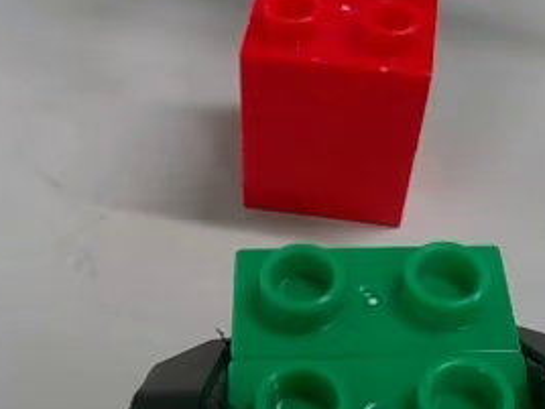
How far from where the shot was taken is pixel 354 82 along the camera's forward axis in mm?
122

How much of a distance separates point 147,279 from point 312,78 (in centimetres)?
4.2

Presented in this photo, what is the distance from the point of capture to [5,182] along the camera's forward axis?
5.79 inches

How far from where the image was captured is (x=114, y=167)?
0.495 ft

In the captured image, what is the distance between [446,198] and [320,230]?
25mm

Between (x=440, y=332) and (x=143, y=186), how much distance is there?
7.7 cm

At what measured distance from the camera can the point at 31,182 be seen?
147 mm

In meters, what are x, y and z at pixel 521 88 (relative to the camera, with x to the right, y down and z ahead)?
(0.051, -0.023, 0.167)

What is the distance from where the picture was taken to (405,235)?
0.143m

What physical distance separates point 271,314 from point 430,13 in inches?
2.58

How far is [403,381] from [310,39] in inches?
2.45

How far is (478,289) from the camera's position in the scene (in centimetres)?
8.6

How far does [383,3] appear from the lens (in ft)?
0.423

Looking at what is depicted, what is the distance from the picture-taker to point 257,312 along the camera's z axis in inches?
3.52

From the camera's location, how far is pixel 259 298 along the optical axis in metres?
0.091

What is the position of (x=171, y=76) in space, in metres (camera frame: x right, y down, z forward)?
(-0.020, -0.025, 0.168)

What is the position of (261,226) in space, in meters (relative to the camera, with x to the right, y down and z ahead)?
(-0.002, 0.004, 0.143)

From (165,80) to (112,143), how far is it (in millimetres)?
20
